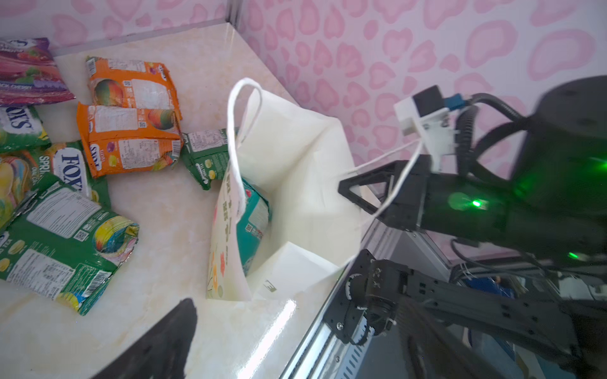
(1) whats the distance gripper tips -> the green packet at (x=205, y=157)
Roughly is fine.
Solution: Approx. 39 cm
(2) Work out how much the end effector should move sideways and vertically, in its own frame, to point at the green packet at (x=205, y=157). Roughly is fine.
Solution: 18 cm left and 5 cm down
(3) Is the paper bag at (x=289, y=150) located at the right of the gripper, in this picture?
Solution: No
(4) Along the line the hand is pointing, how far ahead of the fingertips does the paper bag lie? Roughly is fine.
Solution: Approx. 25 cm
